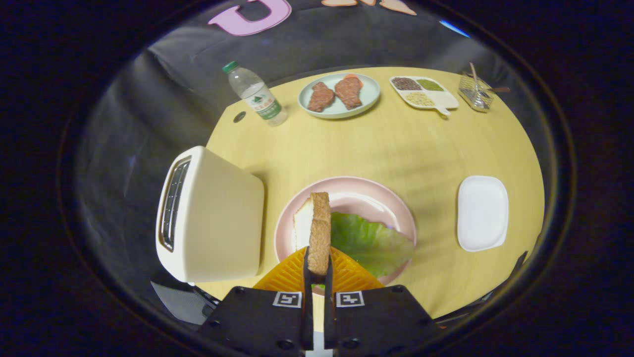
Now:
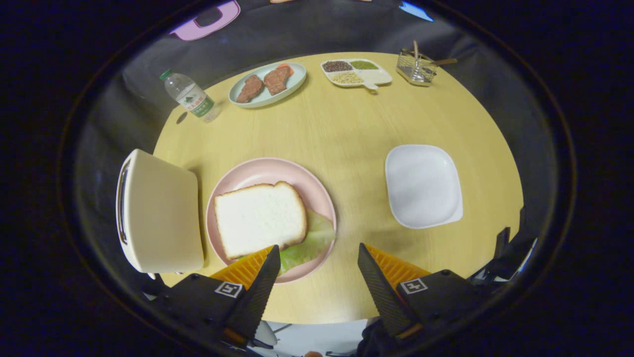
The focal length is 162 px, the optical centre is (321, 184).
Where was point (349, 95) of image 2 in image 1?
[423, 118]
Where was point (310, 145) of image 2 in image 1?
[392, 166]
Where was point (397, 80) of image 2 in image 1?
[461, 104]
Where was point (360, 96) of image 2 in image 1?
[433, 120]
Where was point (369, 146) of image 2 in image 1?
[444, 173]
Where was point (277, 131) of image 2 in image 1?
[356, 147]
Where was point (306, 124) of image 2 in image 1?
[387, 144]
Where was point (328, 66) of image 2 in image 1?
[397, 83]
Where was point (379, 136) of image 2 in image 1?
[452, 164]
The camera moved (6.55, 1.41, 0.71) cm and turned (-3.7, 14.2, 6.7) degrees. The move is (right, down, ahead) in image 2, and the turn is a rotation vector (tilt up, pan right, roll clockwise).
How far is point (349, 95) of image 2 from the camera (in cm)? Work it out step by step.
In image 1: (423, 118)
Lens distortion: too large to triangulate
Depth by eye ≈ 29.2 cm
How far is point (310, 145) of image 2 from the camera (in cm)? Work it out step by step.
In image 1: (392, 166)
Lens distortion: too large to triangulate
Depth by eye ≈ 26.2 cm
